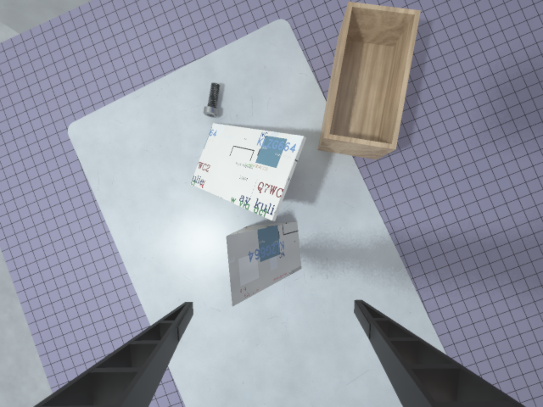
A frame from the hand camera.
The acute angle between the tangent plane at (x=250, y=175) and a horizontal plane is 36 degrees.
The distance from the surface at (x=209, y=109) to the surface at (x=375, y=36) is 7.2 in.
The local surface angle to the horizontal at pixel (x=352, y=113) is 0 degrees.
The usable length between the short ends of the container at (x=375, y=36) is 4.5 in.
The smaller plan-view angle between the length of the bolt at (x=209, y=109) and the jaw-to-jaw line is 79 degrees.
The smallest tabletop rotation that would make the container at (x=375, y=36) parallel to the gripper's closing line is 79 degrees.
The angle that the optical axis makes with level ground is 86 degrees.
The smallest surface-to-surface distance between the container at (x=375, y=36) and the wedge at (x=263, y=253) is 3.1 in.
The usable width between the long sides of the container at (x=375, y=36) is 2.1 in.
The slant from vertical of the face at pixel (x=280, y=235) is 29 degrees.
